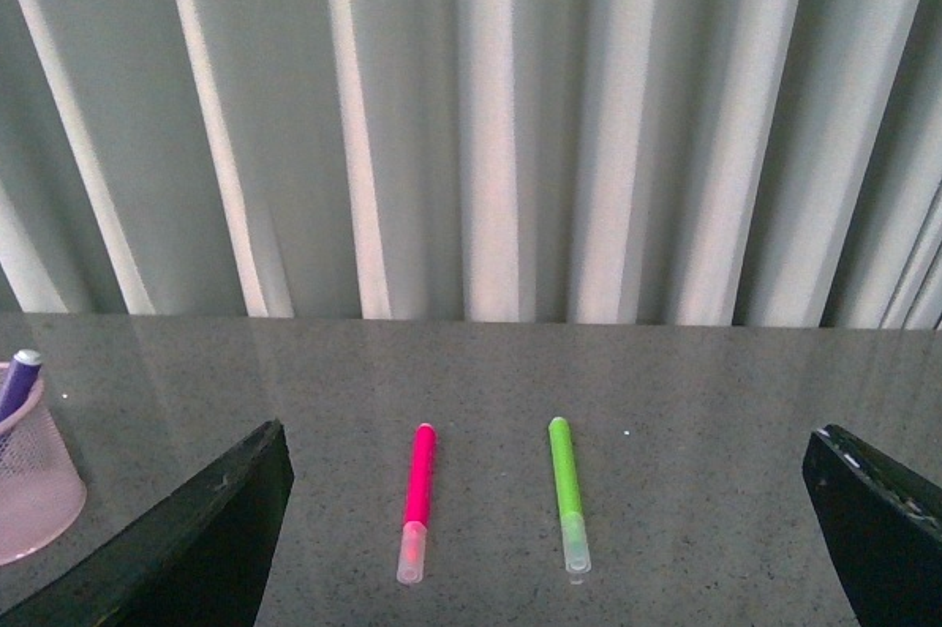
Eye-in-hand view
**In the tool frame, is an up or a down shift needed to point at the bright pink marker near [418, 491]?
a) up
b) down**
b)

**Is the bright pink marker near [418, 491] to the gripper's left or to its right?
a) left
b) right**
a)

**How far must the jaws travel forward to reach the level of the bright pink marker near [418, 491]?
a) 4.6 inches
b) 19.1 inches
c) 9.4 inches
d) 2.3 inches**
c)

